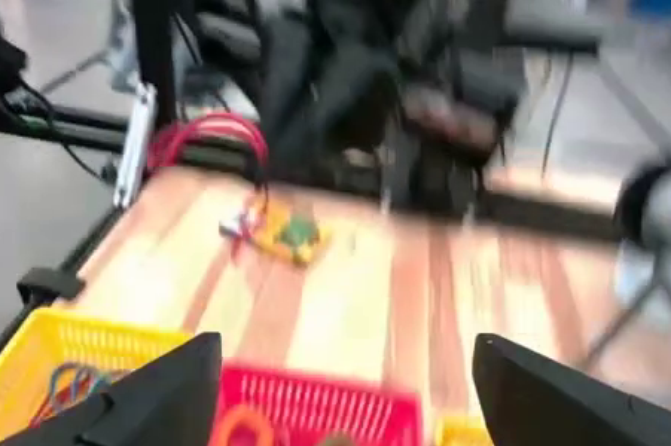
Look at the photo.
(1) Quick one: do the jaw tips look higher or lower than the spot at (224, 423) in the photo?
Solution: higher
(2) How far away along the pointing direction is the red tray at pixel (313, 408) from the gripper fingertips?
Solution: 219 millimeters
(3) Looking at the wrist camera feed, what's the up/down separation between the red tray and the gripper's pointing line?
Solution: 177 millimeters down
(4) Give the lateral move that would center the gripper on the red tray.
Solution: 3 millimeters left
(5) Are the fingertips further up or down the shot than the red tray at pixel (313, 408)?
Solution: up
